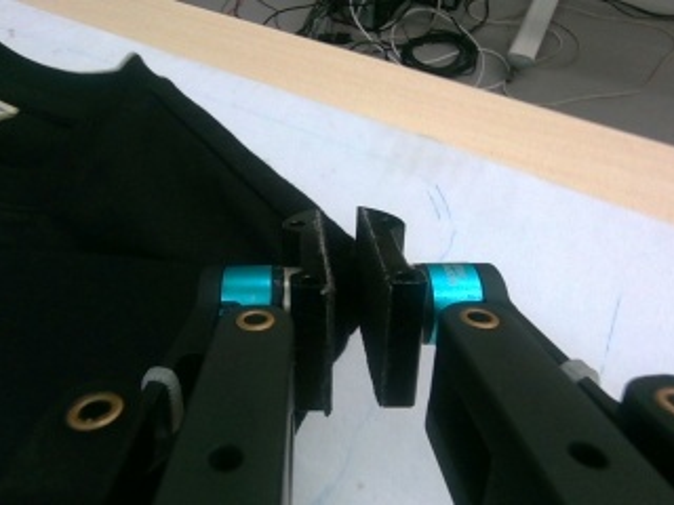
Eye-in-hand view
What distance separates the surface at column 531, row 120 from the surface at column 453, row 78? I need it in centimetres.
109.5

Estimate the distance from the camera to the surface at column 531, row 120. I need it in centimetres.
28.7

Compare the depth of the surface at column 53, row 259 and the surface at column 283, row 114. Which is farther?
surface at column 283, row 114

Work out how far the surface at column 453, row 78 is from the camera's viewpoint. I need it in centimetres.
128.7

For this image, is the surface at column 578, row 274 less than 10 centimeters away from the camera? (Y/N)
N

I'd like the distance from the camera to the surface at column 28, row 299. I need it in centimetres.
17.8

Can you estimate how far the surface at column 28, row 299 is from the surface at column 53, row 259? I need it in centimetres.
2.5

